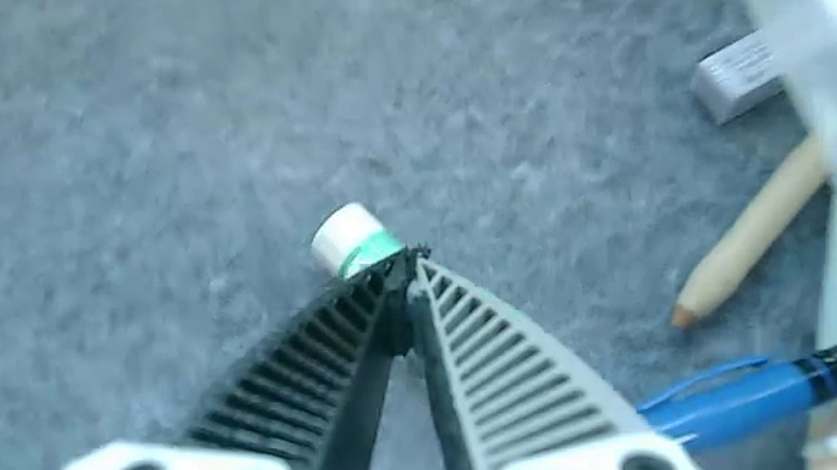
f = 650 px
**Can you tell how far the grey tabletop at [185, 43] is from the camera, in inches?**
9.1 inches

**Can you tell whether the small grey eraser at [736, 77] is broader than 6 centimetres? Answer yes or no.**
No

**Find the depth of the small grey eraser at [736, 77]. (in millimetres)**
200 millimetres

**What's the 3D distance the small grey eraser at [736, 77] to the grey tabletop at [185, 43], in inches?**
7.2 inches

